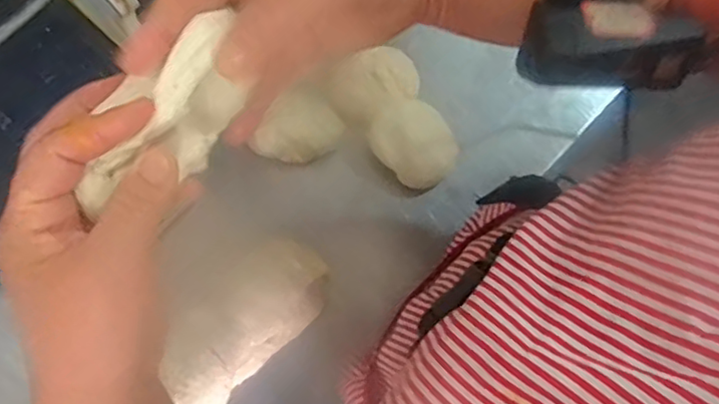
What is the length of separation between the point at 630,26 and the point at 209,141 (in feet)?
0.613

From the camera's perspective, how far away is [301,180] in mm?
599

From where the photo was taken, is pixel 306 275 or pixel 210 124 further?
pixel 306 275

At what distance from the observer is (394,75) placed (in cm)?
55.4

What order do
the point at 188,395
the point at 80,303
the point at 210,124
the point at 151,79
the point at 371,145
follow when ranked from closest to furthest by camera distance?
the point at 80,303 → the point at 151,79 → the point at 210,124 → the point at 188,395 → the point at 371,145

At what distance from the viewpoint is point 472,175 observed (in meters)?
0.557

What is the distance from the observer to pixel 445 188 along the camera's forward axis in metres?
0.561

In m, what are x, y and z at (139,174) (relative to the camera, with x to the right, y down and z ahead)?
(-0.087, -0.011, 0.247)

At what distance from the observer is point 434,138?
55.0 centimetres

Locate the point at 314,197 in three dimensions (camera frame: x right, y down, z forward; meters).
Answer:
(-0.043, -0.004, 0.606)

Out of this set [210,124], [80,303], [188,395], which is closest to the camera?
[80,303]

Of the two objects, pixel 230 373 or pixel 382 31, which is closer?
pixel 382 31

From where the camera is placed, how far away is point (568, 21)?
0.255 meters

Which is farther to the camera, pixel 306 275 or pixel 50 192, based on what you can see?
pixel 306 275

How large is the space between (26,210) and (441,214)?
1.250 ft

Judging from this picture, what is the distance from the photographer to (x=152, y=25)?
261 mm

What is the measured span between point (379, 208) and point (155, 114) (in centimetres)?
34.1

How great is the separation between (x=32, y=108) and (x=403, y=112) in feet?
1.129

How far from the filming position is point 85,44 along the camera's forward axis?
0.590 m

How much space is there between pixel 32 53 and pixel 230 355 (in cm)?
34.2

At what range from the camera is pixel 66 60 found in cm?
58.7

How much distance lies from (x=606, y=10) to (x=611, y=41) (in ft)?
0.048

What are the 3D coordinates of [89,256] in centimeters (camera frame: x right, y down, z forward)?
(-10.1, 2.0, 23.4)
